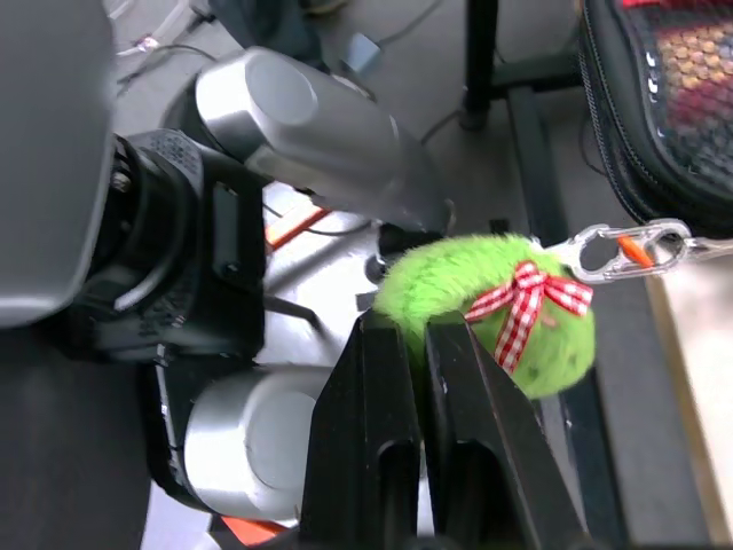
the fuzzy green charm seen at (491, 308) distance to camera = 10.1 centimetres.
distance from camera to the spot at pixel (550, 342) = 11.6 centimetres.
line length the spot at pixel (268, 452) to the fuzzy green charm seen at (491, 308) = 17.8 centimetres.
